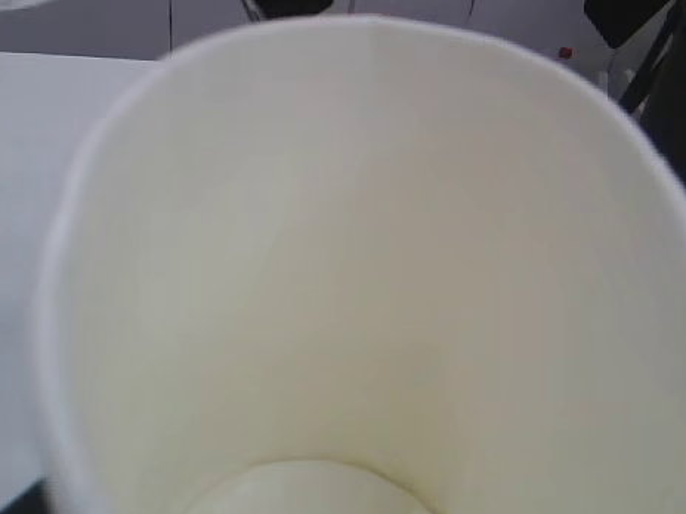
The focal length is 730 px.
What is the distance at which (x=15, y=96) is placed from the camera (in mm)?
402

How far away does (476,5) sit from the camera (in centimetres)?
189.1

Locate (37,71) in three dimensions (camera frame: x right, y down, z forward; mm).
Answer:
(-183, -111, 428)

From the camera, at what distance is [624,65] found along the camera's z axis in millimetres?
2066

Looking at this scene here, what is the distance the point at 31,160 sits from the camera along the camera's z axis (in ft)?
1.171

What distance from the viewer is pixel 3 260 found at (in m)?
0.298

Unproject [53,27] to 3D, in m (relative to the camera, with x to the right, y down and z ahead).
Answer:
(-0.606, -0.482, 1.500)

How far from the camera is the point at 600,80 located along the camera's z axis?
2.108 m

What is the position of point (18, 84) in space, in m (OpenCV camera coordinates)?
(-0.188, -0.100, 0.413)

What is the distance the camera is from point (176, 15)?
1540mm

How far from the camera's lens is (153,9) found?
1519mm

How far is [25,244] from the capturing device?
1.008 ft
